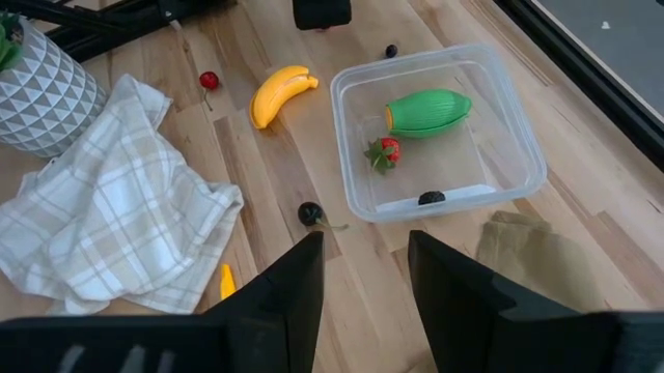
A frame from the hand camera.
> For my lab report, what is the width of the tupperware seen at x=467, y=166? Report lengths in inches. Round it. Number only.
7
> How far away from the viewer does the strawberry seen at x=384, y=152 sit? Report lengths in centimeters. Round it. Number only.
34
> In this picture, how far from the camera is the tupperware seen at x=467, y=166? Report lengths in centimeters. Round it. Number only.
36
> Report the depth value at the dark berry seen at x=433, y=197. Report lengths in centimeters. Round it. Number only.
33
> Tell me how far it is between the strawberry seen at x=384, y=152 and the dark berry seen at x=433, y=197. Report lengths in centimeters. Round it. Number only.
7
